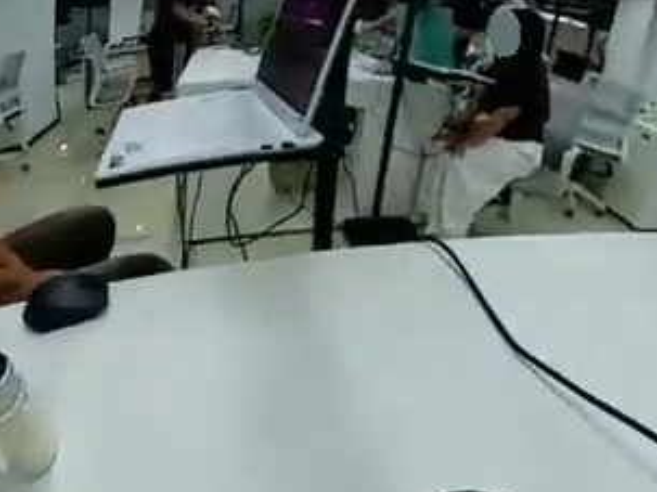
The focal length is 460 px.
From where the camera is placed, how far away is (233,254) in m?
2.010

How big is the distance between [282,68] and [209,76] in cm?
138.2

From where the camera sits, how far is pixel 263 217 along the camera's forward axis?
2152 millimetres

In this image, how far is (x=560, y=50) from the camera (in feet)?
14.637

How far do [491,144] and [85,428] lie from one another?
1.912m

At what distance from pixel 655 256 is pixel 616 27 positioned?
5.048 metres

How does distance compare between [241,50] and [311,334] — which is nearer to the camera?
[311,334]

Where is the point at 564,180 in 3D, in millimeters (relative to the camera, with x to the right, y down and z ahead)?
(1127, -364, 2012)

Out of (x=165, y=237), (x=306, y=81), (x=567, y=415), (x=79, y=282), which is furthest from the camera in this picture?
(x=165, y=237)

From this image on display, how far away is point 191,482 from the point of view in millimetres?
270

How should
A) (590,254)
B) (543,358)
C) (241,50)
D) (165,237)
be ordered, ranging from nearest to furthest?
(543,358)
(590,254)
(165,237)
(241,50)

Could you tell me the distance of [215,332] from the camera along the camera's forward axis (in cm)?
40.8

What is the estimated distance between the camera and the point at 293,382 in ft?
1.175

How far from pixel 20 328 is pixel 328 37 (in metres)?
0.456

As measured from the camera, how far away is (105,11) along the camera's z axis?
429.9 cm

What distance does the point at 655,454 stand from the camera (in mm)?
285

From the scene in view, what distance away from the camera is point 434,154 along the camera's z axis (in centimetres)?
189.3

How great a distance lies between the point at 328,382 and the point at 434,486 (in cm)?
12.4

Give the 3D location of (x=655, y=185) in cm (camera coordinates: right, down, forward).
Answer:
(218.3, -53.9, 253.8)

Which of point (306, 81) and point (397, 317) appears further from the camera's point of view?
point (306, 81)

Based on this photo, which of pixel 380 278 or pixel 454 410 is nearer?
pixel 454 410

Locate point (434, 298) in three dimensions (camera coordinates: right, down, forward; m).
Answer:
(0.113, 0.055, 0.475)

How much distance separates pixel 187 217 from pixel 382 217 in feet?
2.956
